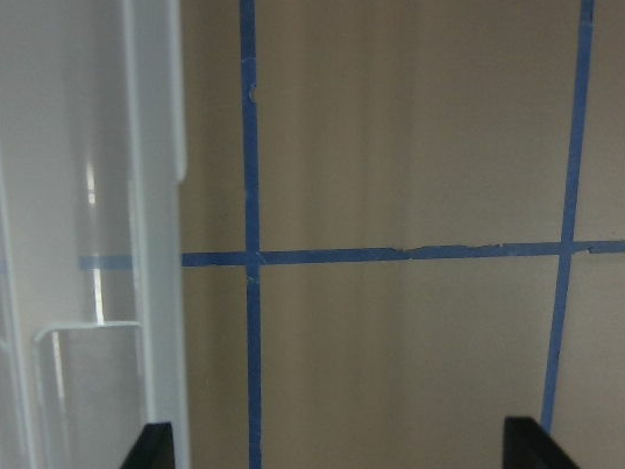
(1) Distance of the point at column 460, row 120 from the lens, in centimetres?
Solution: Close to 37.9 cm.
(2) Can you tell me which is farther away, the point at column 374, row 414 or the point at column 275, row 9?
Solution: Farther: the point at column 374, row 414
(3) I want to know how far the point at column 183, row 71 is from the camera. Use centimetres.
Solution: The camera is 34.6 cm from the point at column 183, row 71.
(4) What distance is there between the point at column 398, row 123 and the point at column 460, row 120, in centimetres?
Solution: ~4.4 cm
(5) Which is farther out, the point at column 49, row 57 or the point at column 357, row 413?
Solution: the point at column 357, row 413
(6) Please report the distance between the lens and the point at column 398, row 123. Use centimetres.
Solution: Looks like 37.3 cm.
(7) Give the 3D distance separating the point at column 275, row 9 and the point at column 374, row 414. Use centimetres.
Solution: Estimated: 30.3 cm.
